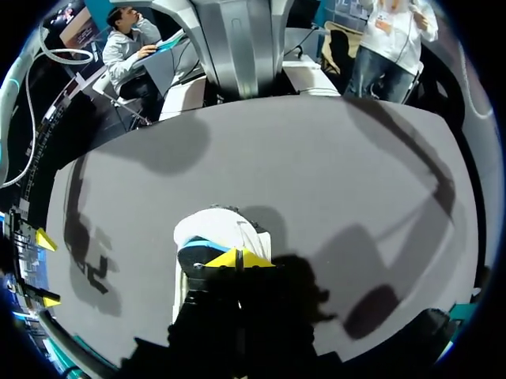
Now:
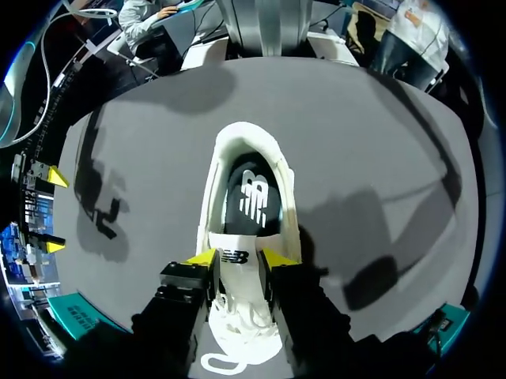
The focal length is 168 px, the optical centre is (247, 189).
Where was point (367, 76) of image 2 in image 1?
[345, 105]
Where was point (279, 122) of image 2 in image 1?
[258, 176]
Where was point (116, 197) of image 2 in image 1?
[104, 255]
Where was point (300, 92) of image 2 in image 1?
[277, 138]
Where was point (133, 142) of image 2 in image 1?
[116, 199]
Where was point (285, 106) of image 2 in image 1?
[262, 157]
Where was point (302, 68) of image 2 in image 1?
[278, 109]
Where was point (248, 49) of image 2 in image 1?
[225, 88]
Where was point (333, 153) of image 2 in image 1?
[317, 201]
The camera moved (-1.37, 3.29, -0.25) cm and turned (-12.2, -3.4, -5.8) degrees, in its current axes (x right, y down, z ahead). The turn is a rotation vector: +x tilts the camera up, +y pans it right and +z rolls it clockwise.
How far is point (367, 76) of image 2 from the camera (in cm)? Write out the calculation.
Match in image 1: (345, 105)
Lens distortion: too large to triangulate
Depth ≈ 22.9 cm
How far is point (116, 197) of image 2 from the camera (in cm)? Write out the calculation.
Match in image 1: (104, 255)
Lens distortion: too large to triangulate
Depth ≈ 25.4 cm
